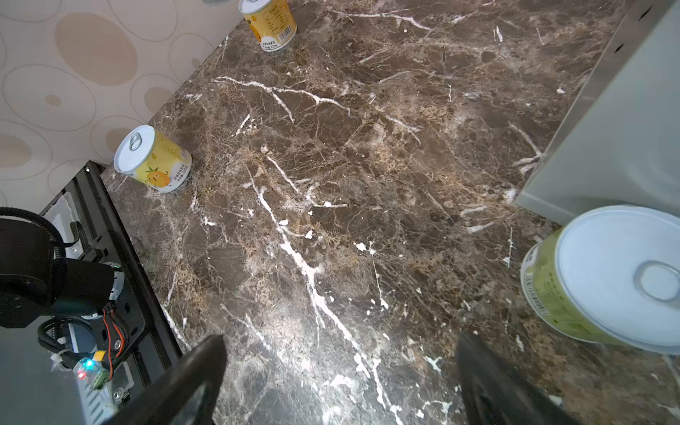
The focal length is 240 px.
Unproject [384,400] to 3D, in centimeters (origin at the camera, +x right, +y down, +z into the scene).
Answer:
(3.7, 14.9, 19.8)

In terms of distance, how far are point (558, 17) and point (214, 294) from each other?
1.649 feet

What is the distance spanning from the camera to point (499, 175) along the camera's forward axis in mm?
232

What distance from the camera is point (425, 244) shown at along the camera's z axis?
231mm

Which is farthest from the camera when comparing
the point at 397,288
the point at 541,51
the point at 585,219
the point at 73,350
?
the point at 73,350

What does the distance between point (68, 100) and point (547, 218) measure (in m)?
0.730

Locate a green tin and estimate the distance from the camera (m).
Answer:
(603, 283), 0.137 m

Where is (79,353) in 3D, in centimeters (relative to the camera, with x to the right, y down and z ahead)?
(-31.8, 16.5, 29.0)

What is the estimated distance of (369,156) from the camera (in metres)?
0.286

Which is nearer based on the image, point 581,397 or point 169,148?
point 581,397

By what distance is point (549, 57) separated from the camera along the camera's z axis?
259 mm

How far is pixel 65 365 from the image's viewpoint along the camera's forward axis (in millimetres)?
287

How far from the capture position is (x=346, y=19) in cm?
39.2

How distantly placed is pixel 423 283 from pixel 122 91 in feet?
2.087

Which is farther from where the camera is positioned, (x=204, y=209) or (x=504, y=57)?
(x=204, y=209)

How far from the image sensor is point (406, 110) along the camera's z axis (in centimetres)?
29.3

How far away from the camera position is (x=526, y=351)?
0.182m

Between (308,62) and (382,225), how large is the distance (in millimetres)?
288
